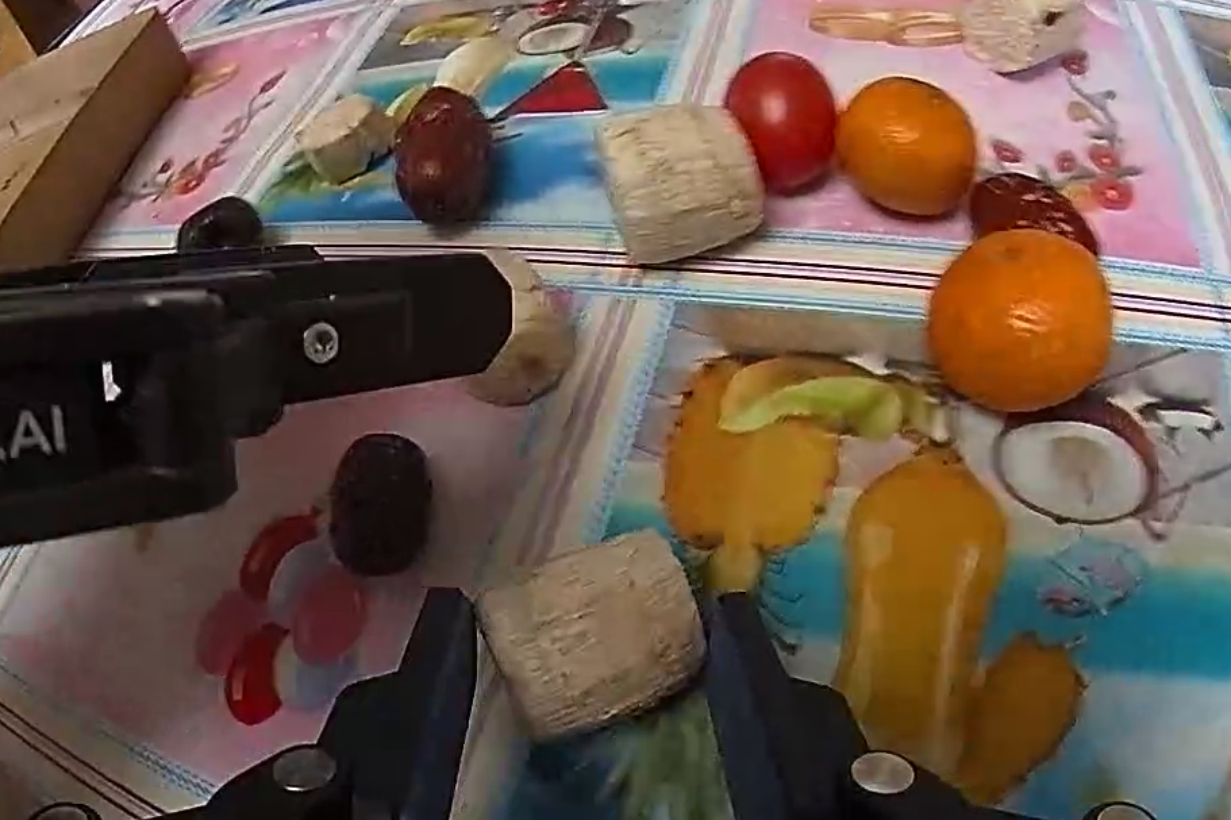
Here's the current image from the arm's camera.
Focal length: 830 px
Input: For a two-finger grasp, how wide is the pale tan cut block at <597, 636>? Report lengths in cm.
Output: Approx. 3.1 centimeters
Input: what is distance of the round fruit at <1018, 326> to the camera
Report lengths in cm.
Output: Approx. 12.6 centimeters
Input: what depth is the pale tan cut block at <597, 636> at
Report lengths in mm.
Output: Approx. 117 millimeters
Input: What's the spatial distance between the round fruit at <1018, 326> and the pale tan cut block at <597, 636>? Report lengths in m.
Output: Approx. 0.086 meters
